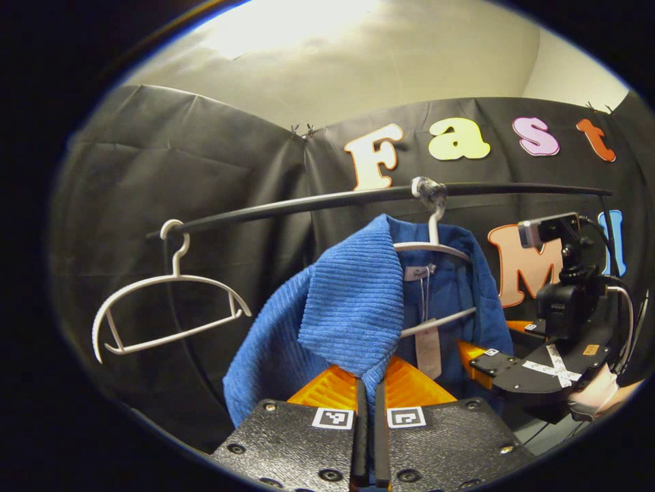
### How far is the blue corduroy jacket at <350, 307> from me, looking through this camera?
About 0.117 m.

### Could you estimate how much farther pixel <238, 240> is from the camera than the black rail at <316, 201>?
About 0.432 m.

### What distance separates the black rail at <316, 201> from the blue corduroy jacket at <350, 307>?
About 0.154 m.

